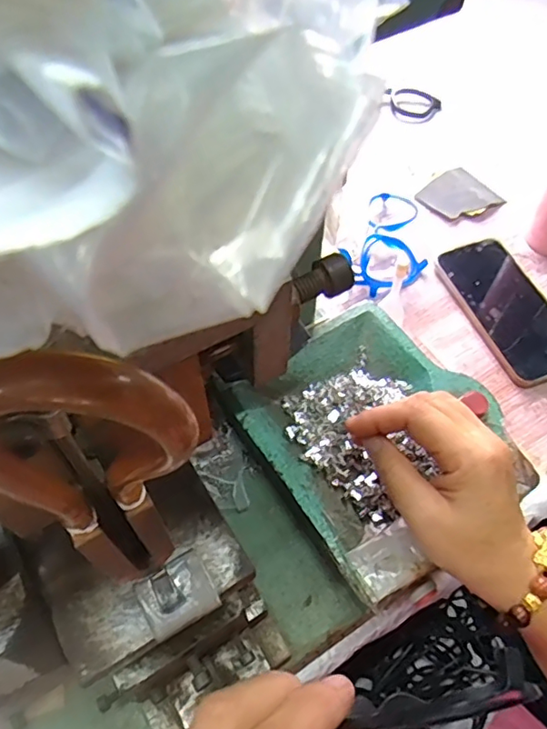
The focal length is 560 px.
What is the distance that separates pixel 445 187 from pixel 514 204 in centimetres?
7.6

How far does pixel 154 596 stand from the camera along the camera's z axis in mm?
222

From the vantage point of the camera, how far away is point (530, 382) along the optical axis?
0.481 m

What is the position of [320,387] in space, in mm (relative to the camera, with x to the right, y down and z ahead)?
(35, 18, 416)

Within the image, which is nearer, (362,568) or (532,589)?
(532,589)

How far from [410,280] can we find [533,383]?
6.02 inches

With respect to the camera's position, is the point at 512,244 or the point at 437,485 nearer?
the point at 437,485

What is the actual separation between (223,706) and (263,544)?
0.631 feet

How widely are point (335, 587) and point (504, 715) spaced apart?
0.258 m

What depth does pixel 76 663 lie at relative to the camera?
0.212 metres

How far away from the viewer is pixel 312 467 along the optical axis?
0.380 m

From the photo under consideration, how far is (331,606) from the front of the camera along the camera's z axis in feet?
1.155

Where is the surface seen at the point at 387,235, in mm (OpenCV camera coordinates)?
(116, -130, 562)

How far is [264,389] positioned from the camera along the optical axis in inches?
16.23

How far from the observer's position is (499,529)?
299 millimetres

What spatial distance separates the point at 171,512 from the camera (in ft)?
0.798

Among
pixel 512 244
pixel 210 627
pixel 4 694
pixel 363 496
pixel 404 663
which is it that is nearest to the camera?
pixel 4 694

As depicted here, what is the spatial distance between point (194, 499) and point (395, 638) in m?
0.373

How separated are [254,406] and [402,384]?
0.114m

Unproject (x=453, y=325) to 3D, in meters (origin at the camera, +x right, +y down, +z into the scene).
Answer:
(0.172, -0.037, 0.527)

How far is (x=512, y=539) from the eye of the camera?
0.305 m

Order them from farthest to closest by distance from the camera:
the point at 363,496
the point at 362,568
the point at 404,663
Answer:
the point at 404,663
the point at 363,496
the point at 362,568

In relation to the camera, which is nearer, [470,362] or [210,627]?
[210,627]
